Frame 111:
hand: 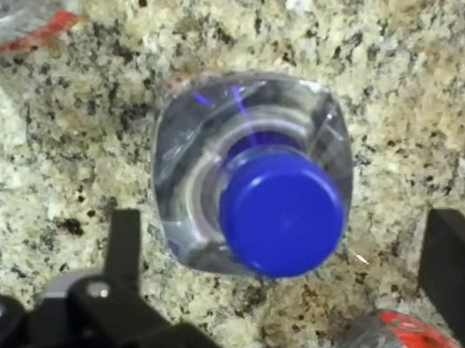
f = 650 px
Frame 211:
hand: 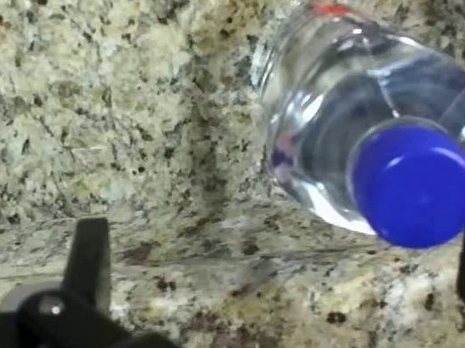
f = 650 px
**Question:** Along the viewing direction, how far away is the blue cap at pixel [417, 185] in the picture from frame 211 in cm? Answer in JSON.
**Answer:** {"answer_cm": 16.2}

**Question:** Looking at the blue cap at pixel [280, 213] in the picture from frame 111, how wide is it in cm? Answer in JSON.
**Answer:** {"answer_cm": 2.8}

